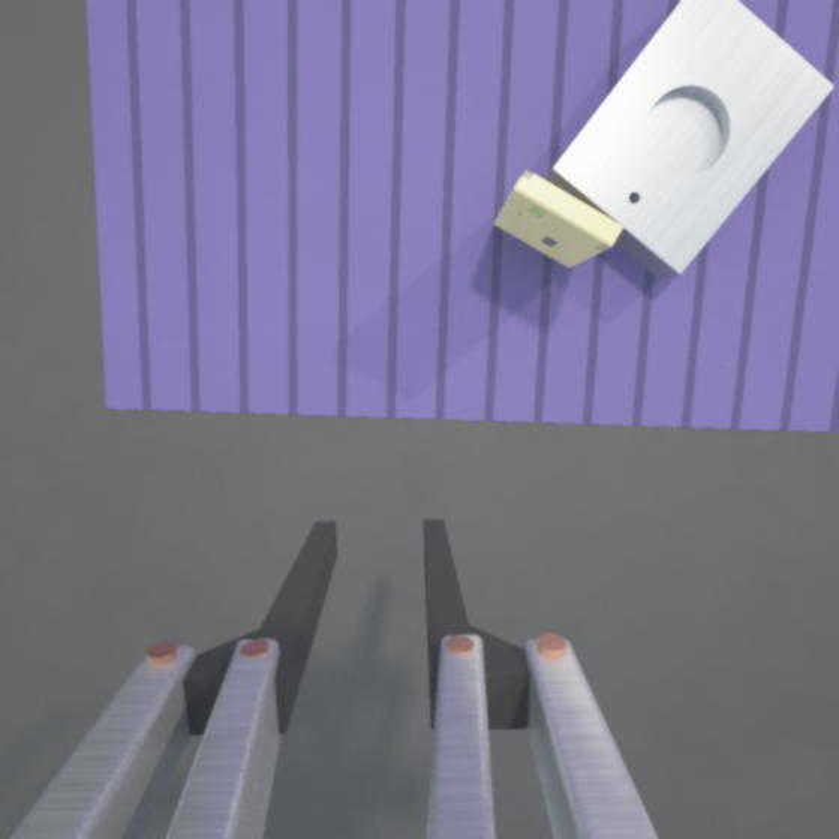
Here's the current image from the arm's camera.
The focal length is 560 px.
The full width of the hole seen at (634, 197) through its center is 0.005 m.
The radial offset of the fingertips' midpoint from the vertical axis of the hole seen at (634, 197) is 0.141 m.
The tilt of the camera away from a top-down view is 8 deg.
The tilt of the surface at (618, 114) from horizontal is 0 deg.
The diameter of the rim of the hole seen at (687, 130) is 0.032 m.
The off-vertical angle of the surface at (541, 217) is 0 deg.
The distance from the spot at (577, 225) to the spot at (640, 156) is 0.058 m.
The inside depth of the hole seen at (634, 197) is 0.005 m.
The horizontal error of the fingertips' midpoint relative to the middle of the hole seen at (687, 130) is 0.171 m.
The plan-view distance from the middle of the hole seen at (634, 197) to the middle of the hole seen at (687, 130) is 0.030 m.
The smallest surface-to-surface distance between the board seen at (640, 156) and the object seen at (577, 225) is 0.013 m.
